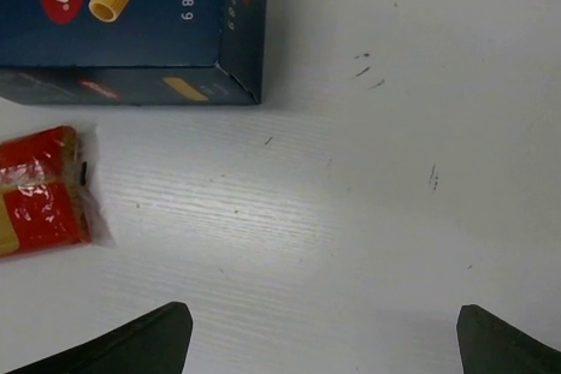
<question>If the dark blue box at (31, 35) were knocked straight sideways toward the closer of the photo's left and right edges, which edge would it head for, left or right?</question>
<answer>Left</answer>
<question>To tap the long spaghetti packet at (18, 197) on the edge nearest to the gripper, which edge should the gripper aim for, left or right as seen by the camera?</question>
<answer>Right</answer>
